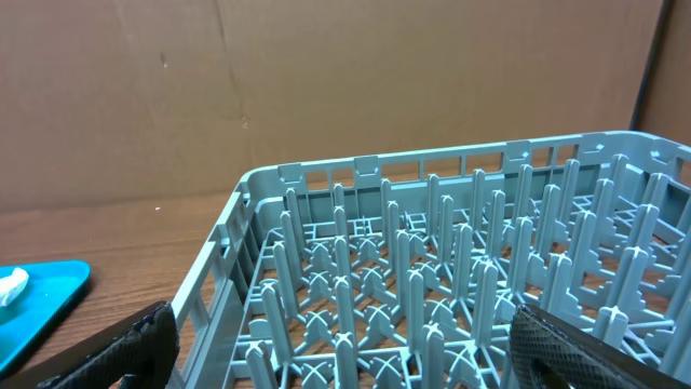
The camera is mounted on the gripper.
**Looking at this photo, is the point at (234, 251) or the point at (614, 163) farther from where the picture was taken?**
point at (614, 163)

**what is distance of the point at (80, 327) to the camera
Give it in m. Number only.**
0.361

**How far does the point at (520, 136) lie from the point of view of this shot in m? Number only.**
0.614

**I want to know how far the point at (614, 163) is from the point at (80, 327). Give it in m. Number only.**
0.630

